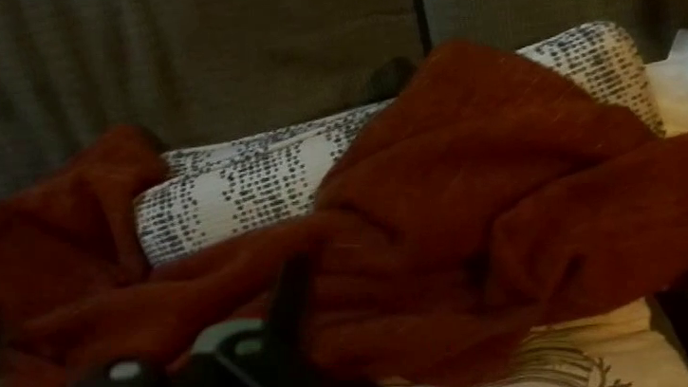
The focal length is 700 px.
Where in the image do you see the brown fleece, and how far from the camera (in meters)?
(427,199), 0.639 meters

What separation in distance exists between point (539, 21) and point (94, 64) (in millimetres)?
521

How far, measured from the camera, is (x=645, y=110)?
2.273ft

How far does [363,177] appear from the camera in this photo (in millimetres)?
650

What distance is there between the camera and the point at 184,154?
0.85 metres

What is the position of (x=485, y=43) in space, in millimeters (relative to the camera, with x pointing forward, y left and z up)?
(802, -164, 175)

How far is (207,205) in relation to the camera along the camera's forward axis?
2.403 ft

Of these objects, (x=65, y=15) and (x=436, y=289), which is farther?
(x=65, y=15)

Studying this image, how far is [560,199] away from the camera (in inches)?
25.59

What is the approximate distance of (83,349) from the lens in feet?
2.52

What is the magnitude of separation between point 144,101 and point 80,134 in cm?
9.2

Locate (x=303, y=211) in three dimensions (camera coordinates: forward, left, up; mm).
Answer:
(707, 41, -19)

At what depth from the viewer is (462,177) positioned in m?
0.65

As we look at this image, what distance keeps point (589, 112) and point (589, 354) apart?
227 millimetres

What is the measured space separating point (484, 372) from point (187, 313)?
0.29m

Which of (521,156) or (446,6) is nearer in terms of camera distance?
(521,156)

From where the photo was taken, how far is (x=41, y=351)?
2.602 feet

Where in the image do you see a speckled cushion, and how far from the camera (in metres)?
(247, 194), 0.722 metres

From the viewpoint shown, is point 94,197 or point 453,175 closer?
point 453,175
